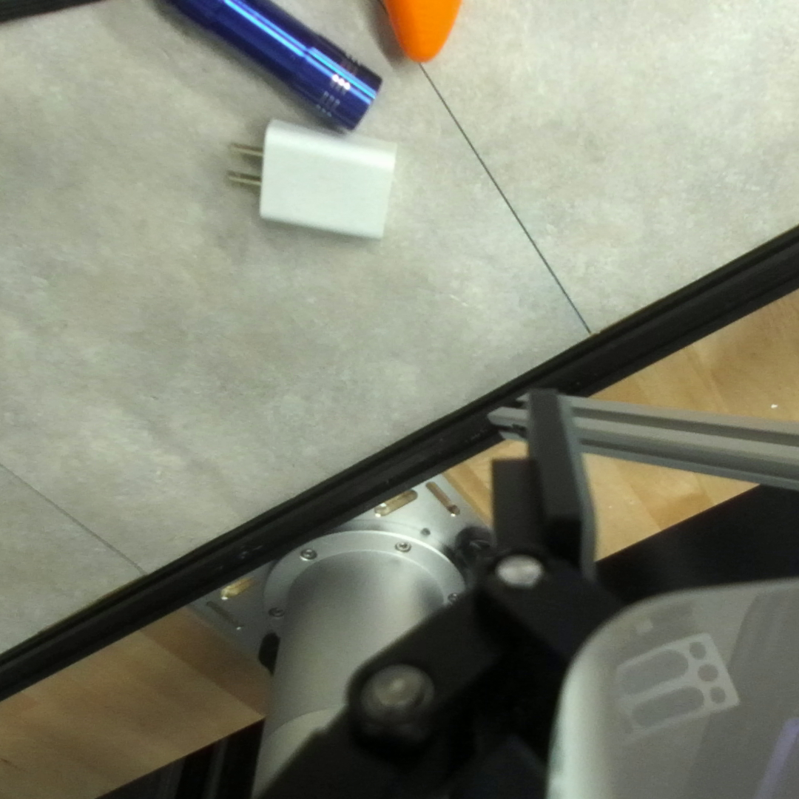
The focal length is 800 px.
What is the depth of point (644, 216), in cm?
37.1
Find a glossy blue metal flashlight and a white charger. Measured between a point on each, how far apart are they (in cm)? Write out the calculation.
Glossy blue metal flashlight: at (342, 92), depth ~ 31.0 cm
White charger: at (322, 181), depth ~ 32.4 cm
Gap across the image ~ 3.2 cm
Depth gap = 32.4 - 31.0 = 1.4 cm
Distance = sqrt(gap across the image**2 + depth gap**2) = sqrt(3.2**2 + 1.4**2) = 3.5 cm
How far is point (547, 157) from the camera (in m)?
0.352
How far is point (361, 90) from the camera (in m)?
0.310
